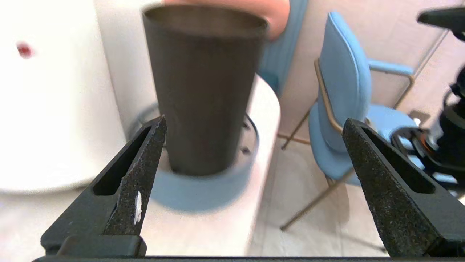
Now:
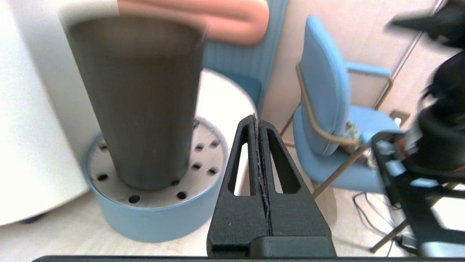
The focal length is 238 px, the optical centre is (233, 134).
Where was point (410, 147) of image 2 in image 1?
[431, 144]
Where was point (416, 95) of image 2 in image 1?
[438, 95]
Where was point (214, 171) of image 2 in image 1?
[245, 151]
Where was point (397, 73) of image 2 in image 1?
[419, 72]
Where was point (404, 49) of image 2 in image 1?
[427, 48]
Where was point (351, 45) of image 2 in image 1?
[372, 42]
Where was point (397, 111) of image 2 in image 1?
[417, 111]
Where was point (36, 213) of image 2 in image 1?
[86, 180]
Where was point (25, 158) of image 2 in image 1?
[84, 128]
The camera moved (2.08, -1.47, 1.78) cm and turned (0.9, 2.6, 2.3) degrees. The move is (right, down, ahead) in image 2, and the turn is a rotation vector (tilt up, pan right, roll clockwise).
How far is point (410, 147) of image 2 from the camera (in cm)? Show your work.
Match in image 1: (431, 144)
Lens distortion: small
Corrected for the turn = (431, 144) rotated by (-0.9, -2.6, -2.3) degrees = (414, 140)
Shift in y = 140 - 147 = -7 px, too small to triangulate
Depth ≈ 39.0 cm
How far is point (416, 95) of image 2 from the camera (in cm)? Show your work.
Match in image 1: (438, 95)
Lens distortion: small
Corrected for the turn = (438, 95) rotated by (-0.9, -2.6, -2.3) degrees = (418, 93)
Shift in x = 418 - 416 = 2 px, too small to triangulate
Depth ≈ 116.5 cm
